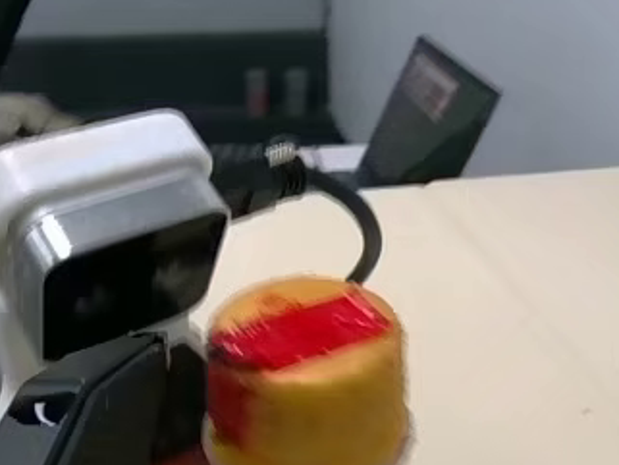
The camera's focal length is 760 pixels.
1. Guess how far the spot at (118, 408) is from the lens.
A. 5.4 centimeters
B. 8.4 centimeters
B
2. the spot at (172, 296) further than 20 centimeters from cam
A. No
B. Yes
A
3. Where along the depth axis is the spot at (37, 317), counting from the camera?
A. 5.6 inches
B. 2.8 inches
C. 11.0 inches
A
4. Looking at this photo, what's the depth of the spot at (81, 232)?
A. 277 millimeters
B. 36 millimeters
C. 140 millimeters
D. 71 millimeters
C
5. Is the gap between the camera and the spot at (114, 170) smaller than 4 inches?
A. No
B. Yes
A
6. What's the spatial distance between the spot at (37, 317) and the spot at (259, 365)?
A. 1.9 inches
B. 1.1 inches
A
